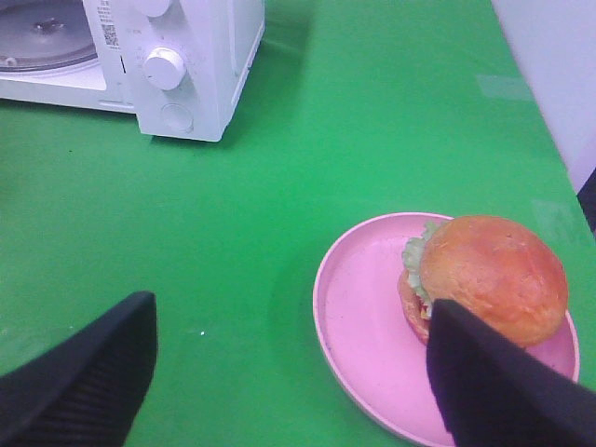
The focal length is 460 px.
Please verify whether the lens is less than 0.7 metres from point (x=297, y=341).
yes
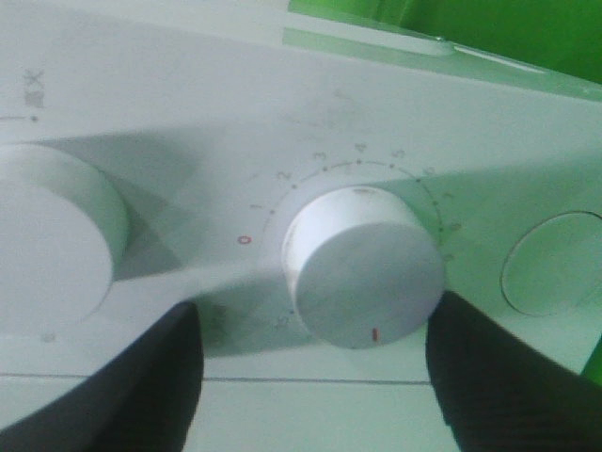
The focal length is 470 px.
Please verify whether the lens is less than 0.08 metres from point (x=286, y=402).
no
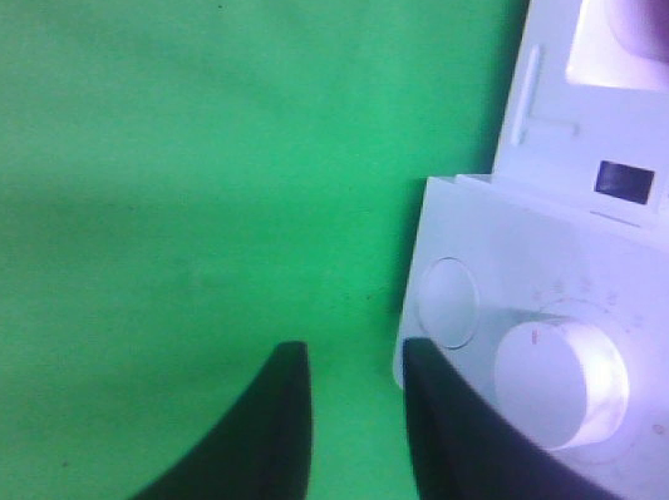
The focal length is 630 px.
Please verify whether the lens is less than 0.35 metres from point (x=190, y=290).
yes
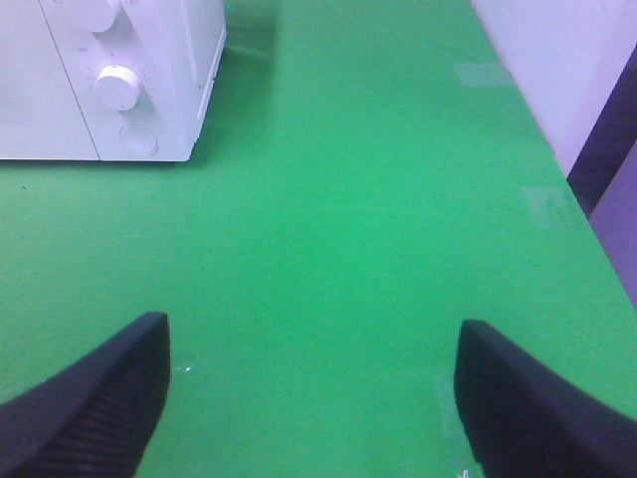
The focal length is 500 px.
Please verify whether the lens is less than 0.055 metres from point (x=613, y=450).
no
